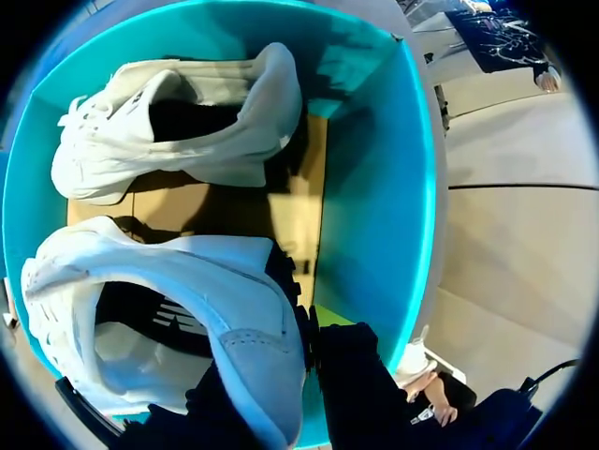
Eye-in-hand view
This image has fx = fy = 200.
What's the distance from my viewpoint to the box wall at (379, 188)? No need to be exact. roughly 11 centimetres
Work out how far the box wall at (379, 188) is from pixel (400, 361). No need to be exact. roughly 11 centimetres
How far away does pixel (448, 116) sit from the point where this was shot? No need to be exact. roughly 111 centimetres
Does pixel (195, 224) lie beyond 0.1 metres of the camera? yes
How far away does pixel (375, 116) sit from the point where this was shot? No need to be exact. roughly 11 centimetres
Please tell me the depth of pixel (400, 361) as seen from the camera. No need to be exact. roughly 8 centimetres
